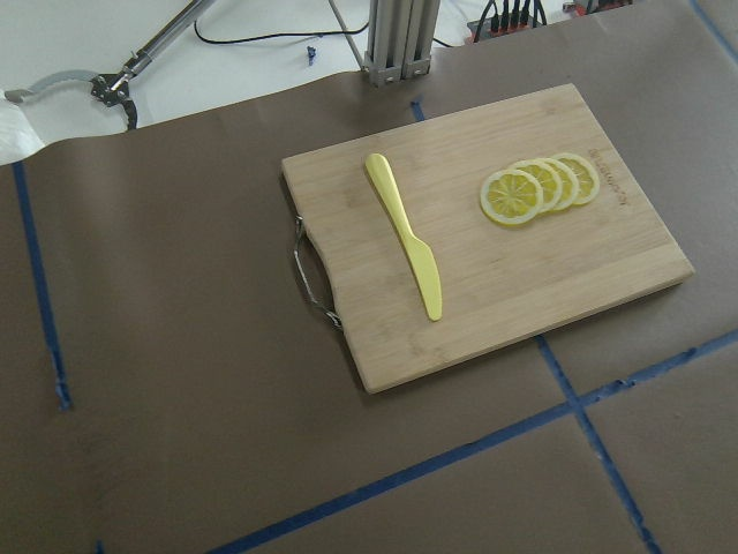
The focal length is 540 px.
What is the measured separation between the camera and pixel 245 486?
427 mm

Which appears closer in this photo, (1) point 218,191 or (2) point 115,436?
(2) point 115,436

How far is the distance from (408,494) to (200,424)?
0.590 feet

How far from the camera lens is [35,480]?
0.420 meters

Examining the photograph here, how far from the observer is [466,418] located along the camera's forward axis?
0.457 metres

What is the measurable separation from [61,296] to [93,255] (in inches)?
1.78

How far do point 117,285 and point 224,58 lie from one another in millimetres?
395

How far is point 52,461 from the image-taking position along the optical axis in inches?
16.76

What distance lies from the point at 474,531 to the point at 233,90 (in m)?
0.596

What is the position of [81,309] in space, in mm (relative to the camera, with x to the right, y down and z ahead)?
(-255, 26, 474)

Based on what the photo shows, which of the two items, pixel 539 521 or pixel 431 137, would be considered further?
pixel 431 137

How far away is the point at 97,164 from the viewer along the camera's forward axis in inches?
20.91

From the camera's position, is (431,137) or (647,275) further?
(431,137)

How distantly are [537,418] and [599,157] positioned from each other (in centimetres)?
27.7

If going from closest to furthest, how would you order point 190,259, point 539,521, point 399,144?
point 539,521 < point 190,259 < point 399,144

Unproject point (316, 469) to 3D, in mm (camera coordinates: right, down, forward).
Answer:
(-43, 153, 435)

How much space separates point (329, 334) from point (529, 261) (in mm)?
199

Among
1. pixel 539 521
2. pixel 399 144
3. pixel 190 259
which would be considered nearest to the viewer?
pixel 539 521

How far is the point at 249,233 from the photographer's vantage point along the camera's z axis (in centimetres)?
51.3

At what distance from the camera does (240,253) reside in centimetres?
50.4

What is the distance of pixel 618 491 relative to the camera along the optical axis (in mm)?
441

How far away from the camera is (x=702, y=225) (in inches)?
21.45

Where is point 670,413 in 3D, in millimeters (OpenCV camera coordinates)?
(263, 117, 468)
